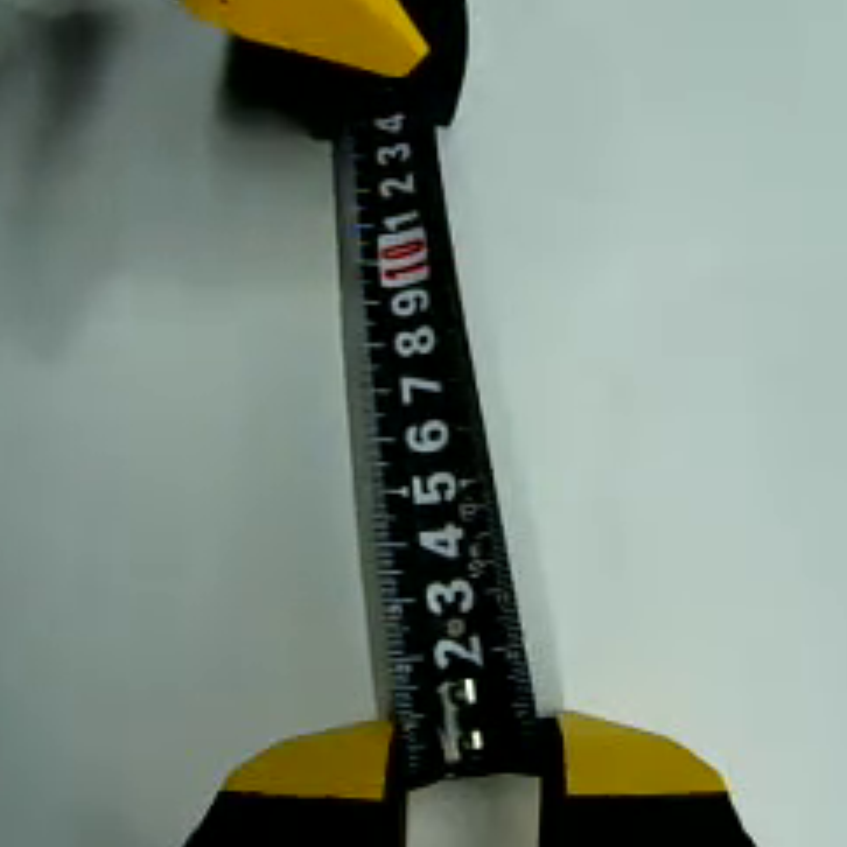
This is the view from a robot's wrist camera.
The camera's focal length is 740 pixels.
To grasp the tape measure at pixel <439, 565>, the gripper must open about 2.2 cm.
